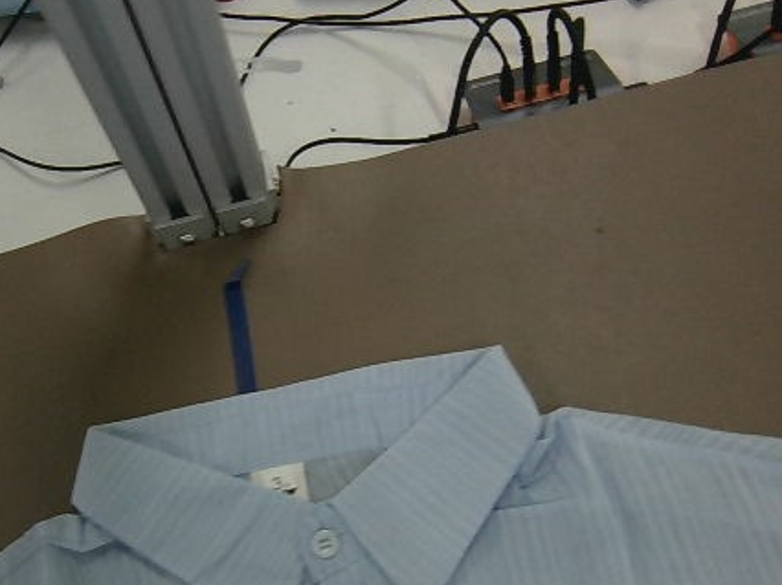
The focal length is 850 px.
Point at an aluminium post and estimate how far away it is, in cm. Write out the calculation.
Location: (177, 112)
Opposite edges: (90, 102), (232, 58)
Apparent size = sqrt((232 - 90)^2 + (102 - 58)^2) = 149 px
Physical size: about 6.3 cm
Depth = focal length * physical size / apparent size = 850 * 6.3 / 149 = 35.9 cm
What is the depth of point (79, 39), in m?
0.330
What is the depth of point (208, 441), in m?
0.409
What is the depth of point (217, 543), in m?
0.388
